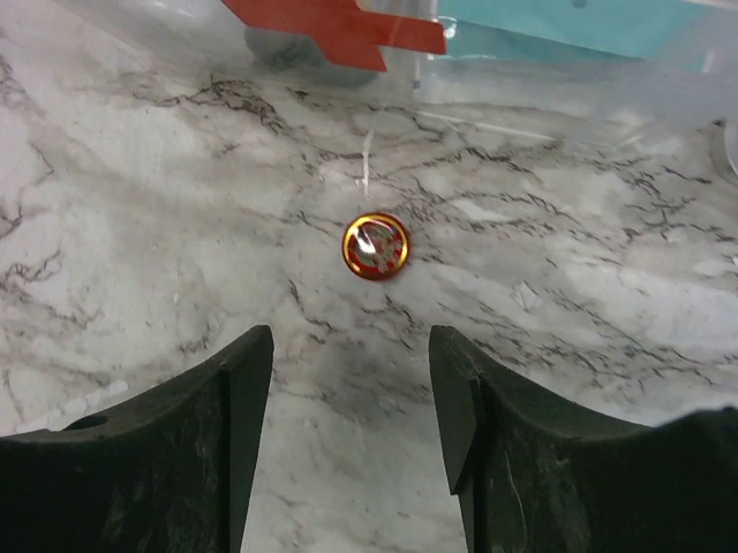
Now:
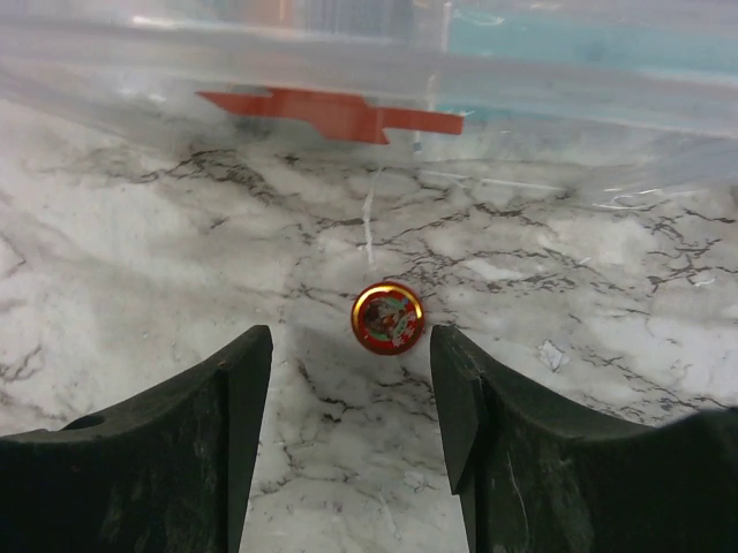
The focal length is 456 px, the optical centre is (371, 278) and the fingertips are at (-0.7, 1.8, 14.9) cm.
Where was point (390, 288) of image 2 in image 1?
[381, 218]
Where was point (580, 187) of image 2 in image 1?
[567, 138]
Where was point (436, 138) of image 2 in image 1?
[435, 78]
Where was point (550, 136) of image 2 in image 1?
[541, 85]
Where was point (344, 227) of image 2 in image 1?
[344, 160]
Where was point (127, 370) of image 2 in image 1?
[135, 279]
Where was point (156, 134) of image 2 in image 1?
[181, 58]
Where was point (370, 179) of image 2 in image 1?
[373, 117]
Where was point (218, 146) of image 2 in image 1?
[236, 77]
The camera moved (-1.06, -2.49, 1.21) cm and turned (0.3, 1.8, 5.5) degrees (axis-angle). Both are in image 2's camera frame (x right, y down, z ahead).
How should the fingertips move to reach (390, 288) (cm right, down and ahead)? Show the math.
Same point in image 1: (381, 218)
Lens distortion: small
Without the rotation = (381, 218) rotated by (-0.3, -1.8, -5.5) degrees = (361, 220)
Shift in y = 220 - 288 = -68 px
Pixels from centre = 220 - 278 = -58 px
Depth = (focal length * move down - pixels from centre * move ahead) / shift = (456 * (-2.49) - (-58) * 1.21) / (-68) = (-1135.44 - (-70.18)) / (-68) = -1065.26 / (-68) = 15.7 cm
Right of the camera = (x - centre x) * depth / focal length = (390 - 371) * 15.7 / 456 = 0.7 cm
Down from the camera = (y - centre y) * depth / focal length = (288 - 278) * 15.7 / 456 = 0.3 cm
From the fingertips = (right, down, depth) - fingertips = (0.7, 0.3, 15.7) - (-0.7, 1.8, 14.9) = (1.4, -1.5, 0.8) cm
Between the fingers? no
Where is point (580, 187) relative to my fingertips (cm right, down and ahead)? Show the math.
Same point in image 1: (567, 138)
Lens distortion: small
Without the rotation = (567, 138) rotated by (-0.3, -1.8, -5.5) degrees = (536, 125)
Shift in y = 125 - 187 = -62 px
Pixels from centre = 125 - 278 = -153 px
Depth = (focal length * move down - pixels from centre * move ahead) / shift = (456 * (-2.49) - (-153) * 1.21) / (-62) = (-1135.44 - (-185.13)) / (-62) = -950.31 / (-62) = 15.3 cm
Right of the camera = (x - centre x) * depth / focal length = (580 - 371) * 15.3 / 456 = 7.0 cm
Down from the camera = (y - centre y) * depth / focal length = (187 - 278) * 15.3 / 456 = -3.1 cm
From the fingertips = (right, down, depth) - fingertips = (7.0, -3.1, 15.3) - (-0.7, 1.8, 14.9) = (7.7, -4.9, 0.4) cm
Between the fingers? no
